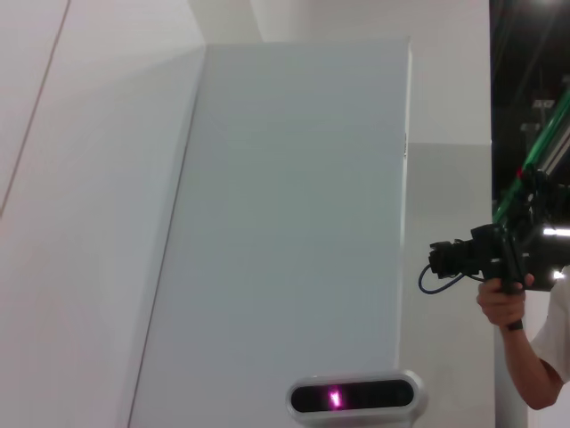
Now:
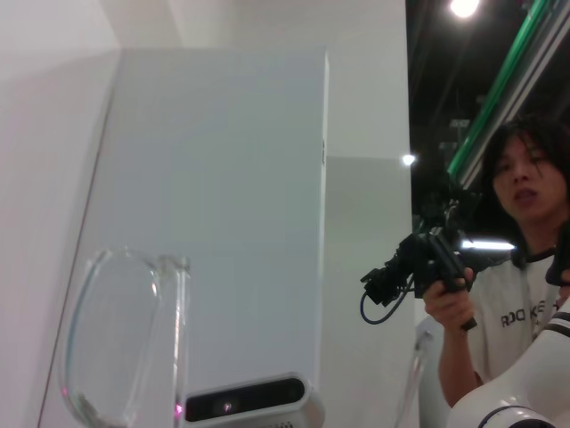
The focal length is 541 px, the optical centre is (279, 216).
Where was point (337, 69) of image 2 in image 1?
[414, 52]
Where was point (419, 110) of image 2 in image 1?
[499, 90]
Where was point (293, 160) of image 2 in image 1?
[374, 155]
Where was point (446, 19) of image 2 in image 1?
out of view
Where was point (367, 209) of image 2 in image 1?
[444, 198]
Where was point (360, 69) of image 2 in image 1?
[438, 52]
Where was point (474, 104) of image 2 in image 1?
[559, 84]
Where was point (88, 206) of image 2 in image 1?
[177, 199]
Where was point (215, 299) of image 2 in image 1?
[296, 291]
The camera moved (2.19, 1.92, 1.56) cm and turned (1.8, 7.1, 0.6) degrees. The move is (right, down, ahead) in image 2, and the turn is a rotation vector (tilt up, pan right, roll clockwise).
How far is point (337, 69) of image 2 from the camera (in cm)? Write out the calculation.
Same point in image 1: (414, 52)
Lens distortion: small
With the camera's turn undone = (414, 52) rotated by (-1.8, -7.1, -0.6) degrees = (342, 73)
Disparity in x = 342 − 337 = 5 px, too small to triangulate
Depth ≈ 245.8 cm
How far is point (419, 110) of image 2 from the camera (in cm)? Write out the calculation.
Same point in image 1: (499, 90)
Lens distortion: small
With the camera's turn undone = (499, 90) rotated by (-1.8, -7.1, -0.6) degrees = (422, 111)
Disparity in x = 422 − 419 = 3 px, too small to triangulate
Depth ≈ 561.3 cm
